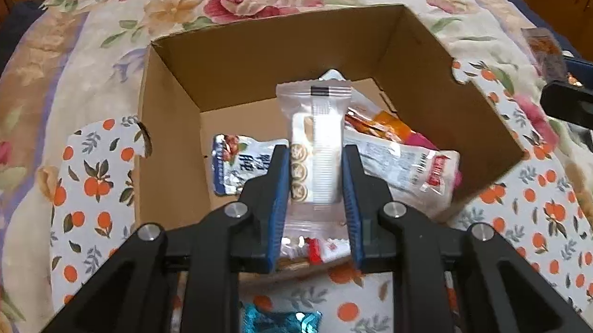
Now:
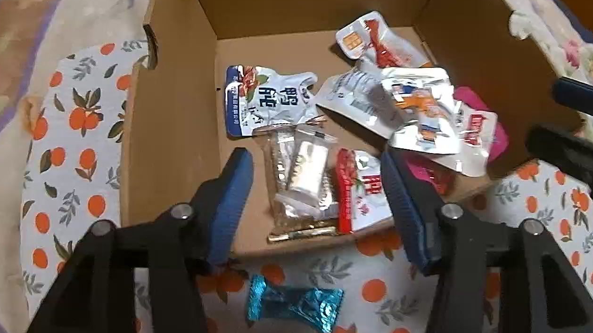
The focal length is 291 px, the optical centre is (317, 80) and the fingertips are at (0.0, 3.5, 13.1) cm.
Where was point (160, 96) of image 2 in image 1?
[156, 174]
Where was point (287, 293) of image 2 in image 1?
[274, 316]
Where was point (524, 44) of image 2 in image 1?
[467, 88]
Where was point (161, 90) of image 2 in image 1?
[158, 167]
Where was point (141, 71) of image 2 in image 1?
[140, 158]
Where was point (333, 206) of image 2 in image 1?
[305, 247]
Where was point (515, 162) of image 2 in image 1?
[477, 185]
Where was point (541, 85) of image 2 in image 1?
[487, 125]
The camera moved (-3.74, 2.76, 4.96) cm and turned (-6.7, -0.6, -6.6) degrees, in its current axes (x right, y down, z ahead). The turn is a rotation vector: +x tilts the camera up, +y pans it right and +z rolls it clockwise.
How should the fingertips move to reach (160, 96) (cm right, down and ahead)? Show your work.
Same point in image 1: (156, 174)
Lens distortion: too large to triangulate
Depth by eye ≈ 15.4 cm
Right of the camera ≈ -9.4 cm
Down from the camera ≈ 1.0 cm
Offset = (right, down, depth) - fingertips = (-9.4, 1.0, 15.4) - (0.0, 3.5, 13.1) = (-9.4, -2.5, 2.3) cm
Between the fingers? no
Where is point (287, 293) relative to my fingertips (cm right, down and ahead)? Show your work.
Same point in image 1: (274, 316)
Lens distortion: too large to triangulate
Depth by eye ≈ 16.6 cm
Right of the camera ≈ -2.2 cm
Down from the camera ≈ 15.3 cm
Offset = (right, down, depth) - fingertips = (-2.2, 15.3, 16.6) - (0.0, 3.5, 13.1) = (-2.2, 11.8, 3.5) cm
Between the fingers? no
